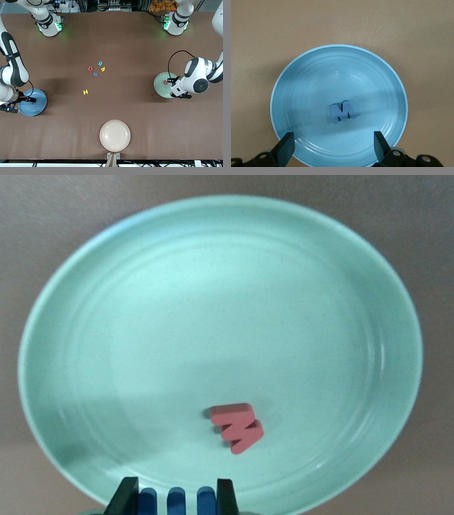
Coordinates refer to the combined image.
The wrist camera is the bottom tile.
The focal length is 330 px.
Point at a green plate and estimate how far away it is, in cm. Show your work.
Location: (204, 301)
Opposite edges: (18, 358), (422, 358)
Size in the image = 422 - 18 = 404 px
Real size ≈ 18.8 cm
Depth = focal length · real size / size in the image = 330 · 18.8 / 404 = 15.4 cm
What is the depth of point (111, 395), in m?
0.19
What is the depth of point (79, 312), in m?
0.16
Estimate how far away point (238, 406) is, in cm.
19.4
